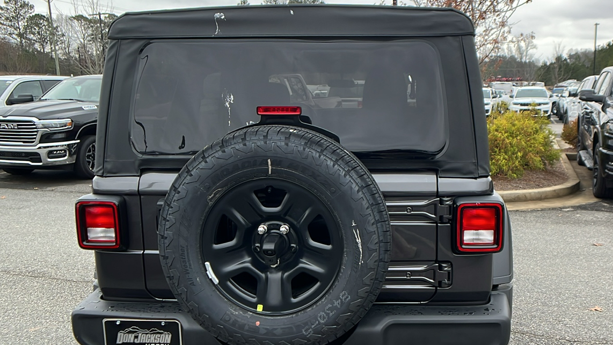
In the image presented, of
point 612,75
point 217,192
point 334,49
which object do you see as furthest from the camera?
point 612,75

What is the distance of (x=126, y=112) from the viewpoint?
274 centimetres

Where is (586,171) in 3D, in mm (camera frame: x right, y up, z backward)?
(5268, 16, -10732)

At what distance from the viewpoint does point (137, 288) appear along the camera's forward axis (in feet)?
8.78

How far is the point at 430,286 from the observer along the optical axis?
99.2 inches

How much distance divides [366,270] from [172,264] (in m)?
0.75

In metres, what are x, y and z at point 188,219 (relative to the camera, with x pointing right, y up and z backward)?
(-0.45, -0.18, -2.28)

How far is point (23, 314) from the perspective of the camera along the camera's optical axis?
4458mm

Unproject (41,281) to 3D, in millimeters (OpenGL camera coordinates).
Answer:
(-2287, -952, -5221)

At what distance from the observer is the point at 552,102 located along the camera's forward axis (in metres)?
32.0

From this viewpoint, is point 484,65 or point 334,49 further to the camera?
point 484,65

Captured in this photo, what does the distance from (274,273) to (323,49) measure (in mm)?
1057

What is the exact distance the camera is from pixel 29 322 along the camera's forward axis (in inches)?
168

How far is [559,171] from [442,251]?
822 cm

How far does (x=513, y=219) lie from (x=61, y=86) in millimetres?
9227

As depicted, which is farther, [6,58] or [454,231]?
[6,58]

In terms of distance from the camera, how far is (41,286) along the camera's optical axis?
510 centimetres

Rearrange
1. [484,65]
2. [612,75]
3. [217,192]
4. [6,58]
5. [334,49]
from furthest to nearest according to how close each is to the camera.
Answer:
[6,58] > [484,65] > [612,75] > [334,49] > [217,192]

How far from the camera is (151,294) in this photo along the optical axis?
8.78 ft

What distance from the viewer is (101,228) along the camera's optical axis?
8.61 ft

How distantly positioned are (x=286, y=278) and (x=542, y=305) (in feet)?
8.93

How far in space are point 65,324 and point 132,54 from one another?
2.35m
